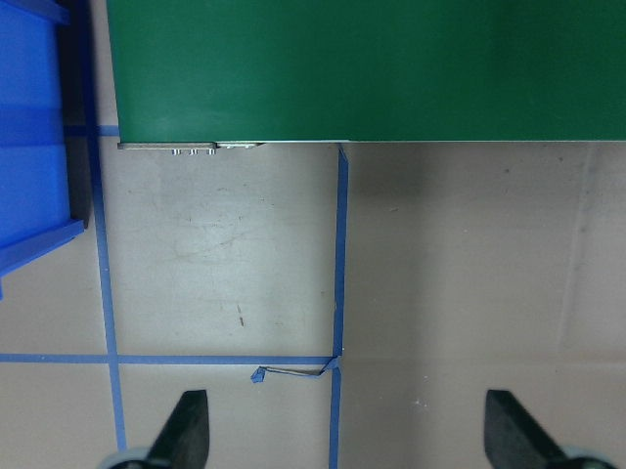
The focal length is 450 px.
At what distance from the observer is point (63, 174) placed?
0.422 m

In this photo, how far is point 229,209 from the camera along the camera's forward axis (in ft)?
1.474

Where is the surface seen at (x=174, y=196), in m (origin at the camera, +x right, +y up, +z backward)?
(-0.138, 0.039, -0.445)

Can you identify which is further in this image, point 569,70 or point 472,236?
point 472,236

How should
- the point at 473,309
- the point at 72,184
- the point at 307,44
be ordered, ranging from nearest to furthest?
the point at 307,44
the point at 72,184
the point at 473,309

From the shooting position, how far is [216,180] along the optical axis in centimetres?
44.2

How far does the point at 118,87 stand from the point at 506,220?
0.373 meters

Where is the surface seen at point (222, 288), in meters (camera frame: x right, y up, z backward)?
(-0.096, -0.054, -0.468)

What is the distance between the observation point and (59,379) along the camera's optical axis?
1.605 feet

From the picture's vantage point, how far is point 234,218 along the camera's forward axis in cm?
45.1

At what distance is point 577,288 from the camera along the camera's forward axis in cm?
47.4

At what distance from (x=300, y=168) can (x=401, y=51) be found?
0.473ft

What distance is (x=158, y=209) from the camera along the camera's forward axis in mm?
448

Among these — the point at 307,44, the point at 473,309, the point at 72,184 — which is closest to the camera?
the point at 307,44

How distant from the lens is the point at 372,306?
1.558ft

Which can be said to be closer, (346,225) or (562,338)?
(346,225)

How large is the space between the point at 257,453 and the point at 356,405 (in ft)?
0.414

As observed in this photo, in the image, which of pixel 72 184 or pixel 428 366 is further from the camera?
pixel 428 366

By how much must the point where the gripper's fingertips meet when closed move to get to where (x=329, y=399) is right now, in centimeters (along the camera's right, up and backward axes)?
(0.2, -12.2, -33.9)

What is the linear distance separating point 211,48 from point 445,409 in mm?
434

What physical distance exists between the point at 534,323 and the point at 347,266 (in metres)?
0.210

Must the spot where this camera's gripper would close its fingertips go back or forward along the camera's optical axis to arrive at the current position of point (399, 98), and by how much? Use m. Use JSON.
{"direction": "forward", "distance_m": 0.196}

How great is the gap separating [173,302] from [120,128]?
7.50 inches

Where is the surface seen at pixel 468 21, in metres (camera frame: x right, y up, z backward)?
(0.116, 0.164, -0.345)

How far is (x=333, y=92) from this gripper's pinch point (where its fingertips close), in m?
0.258

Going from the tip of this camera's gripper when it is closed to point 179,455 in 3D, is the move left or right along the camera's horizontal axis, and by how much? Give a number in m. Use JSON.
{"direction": "left", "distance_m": 0.047}

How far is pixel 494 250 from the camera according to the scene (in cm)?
46.3
